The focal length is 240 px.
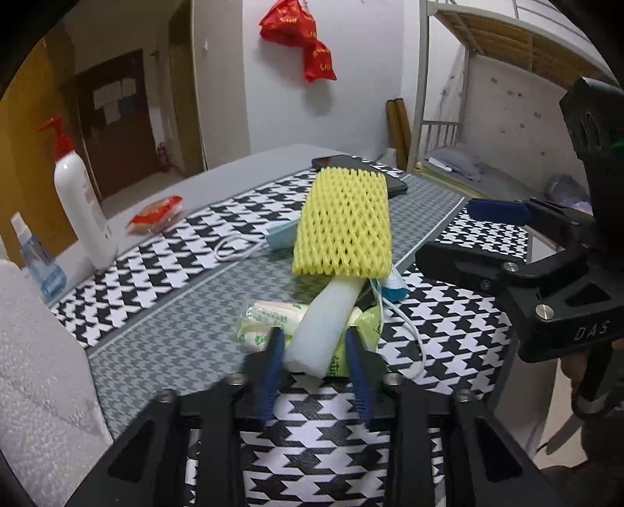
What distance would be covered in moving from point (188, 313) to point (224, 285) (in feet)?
0.128

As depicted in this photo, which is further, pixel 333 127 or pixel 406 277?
pixel 333 127

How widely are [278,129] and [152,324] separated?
1353mm

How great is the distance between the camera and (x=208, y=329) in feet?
0.530

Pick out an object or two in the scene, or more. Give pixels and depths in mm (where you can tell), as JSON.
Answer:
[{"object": "white foam stick", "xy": [323, 323], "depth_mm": 120}, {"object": "yellow foam net sleeve", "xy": [343, 222]}, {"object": "blue face mask", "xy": [394, 290], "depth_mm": 170}, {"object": "houndstooth cloth", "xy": [187, 257], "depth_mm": 221}]

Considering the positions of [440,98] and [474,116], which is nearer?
[474,116]

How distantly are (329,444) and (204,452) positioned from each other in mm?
88

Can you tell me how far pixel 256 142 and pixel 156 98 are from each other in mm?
2705

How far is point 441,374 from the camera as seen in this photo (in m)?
0.132

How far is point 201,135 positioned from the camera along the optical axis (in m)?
1.576

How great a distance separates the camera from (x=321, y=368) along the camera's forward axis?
0.110m

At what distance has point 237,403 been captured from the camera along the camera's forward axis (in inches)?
2.57

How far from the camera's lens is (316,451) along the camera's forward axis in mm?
103

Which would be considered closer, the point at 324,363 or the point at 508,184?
the point at 324,363

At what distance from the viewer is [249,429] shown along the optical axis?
0.062m

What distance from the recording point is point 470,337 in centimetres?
15.0

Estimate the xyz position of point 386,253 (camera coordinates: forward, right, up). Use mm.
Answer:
(157, 49, 12)

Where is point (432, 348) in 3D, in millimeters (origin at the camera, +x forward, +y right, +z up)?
(147, 83, -54)
